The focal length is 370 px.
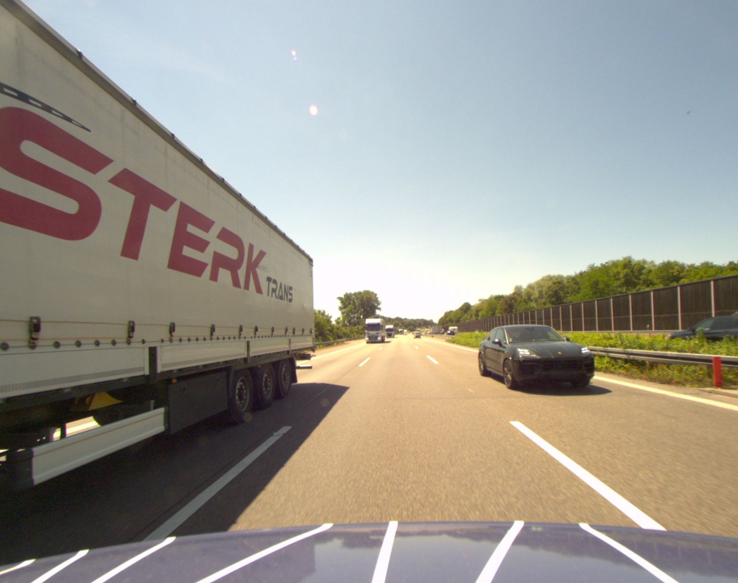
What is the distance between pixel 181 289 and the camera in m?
4.92

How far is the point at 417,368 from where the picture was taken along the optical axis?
17.6 metres

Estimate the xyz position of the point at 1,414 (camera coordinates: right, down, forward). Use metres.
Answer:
(-2.54, 0.87, 2.66)

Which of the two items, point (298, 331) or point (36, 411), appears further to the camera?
point (298, 331)

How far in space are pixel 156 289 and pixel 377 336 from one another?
54.5m

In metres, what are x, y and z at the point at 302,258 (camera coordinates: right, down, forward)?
(-1.90, -0.90, 11.11)

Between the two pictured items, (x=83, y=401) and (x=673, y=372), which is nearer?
(x=83, y=401)

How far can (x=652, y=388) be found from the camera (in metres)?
9.43

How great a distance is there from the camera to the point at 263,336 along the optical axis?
760 centimetres

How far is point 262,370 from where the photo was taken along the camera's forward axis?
7446 millimetres

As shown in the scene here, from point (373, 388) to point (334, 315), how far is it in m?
61.8

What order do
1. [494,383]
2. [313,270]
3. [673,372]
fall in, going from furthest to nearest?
[313,270] > [494,383] > [673,372]

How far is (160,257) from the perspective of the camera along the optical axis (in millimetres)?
4561

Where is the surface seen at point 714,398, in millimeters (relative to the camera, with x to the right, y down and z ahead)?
(7465, 2287, 7322)

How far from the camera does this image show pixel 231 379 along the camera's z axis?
6.19m

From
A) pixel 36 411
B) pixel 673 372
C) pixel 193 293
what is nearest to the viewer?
pixel 36 411

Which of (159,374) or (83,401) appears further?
(159,374)

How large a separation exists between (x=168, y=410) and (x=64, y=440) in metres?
1.03

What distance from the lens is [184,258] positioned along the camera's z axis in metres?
5.08

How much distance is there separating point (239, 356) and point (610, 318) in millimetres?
54540

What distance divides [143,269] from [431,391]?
8134mm

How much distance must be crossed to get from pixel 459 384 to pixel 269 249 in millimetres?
7170

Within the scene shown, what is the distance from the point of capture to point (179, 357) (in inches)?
188
